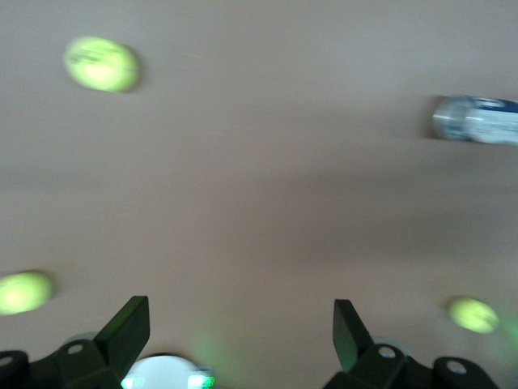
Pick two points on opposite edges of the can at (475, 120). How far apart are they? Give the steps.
Actual size: about 7.4 cm
Opposite edges: (474, 141), (478, 97)
Size in the image = sqrt((478 - 474)^2 + (141 - 97)^2) = 44 px
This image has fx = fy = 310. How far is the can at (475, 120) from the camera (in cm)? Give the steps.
Depth = focal length * actual size / size in the image = 310 * 7.4 / 44 = 52.1 cm
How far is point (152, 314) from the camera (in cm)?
62.7
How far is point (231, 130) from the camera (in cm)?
51.6
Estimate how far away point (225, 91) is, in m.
0.494
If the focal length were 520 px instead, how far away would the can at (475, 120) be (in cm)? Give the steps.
Depth = focal length * actual size / size in the image = 520 * 7.4 / 44 = 87.5 cm
